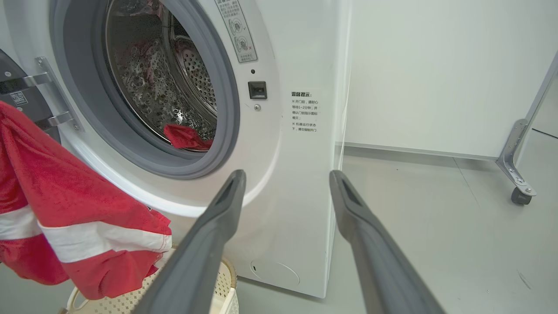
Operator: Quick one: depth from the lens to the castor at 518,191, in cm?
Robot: 61.7 cm.
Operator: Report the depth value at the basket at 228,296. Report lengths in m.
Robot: 0.330 m.
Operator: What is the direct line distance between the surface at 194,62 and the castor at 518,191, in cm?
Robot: 105.5 cm.
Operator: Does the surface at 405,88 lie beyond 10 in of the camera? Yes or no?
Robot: Yes.
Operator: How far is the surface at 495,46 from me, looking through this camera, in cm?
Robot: 55.9 cm.
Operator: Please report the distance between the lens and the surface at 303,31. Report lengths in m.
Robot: 0.185 m.
